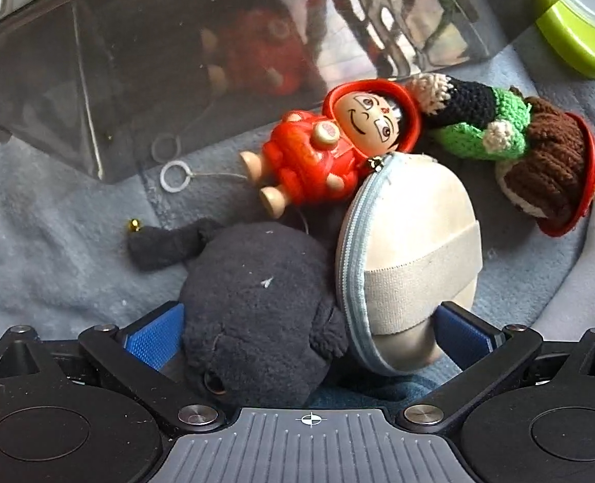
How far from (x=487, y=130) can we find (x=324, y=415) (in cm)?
15.4

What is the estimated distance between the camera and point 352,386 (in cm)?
17.5

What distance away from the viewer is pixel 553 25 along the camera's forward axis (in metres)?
0.195

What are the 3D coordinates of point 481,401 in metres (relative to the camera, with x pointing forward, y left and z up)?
(0.067, -0.037, -0.034)

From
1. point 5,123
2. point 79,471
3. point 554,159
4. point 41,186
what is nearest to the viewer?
point 79,471

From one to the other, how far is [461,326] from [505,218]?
0.133 m

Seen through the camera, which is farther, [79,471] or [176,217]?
[176,217]

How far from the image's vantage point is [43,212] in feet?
0.646

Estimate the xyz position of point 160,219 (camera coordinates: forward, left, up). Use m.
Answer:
(0.205, 0.077, 0.012)

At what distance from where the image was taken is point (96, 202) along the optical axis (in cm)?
20.2

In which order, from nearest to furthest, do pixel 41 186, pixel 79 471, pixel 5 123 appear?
1. pixel 79 471
2. pixel 5 123
3. pixel 41 186

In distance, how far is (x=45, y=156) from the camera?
198 mm

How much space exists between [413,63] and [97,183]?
0.200 m

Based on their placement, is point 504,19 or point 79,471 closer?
point 79,471

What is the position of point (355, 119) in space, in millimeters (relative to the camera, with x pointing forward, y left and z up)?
(160, -26, 54)

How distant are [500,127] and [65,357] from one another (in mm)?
190

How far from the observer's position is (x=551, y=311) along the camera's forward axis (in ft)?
0.669

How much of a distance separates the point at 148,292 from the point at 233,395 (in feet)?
0.296

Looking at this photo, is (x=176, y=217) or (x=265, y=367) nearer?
(x=265, y=367)

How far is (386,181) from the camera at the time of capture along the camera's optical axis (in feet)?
0.469

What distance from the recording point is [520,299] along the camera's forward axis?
0.701 ft

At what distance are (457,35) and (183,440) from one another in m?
0.215

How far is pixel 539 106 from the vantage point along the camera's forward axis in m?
0.166
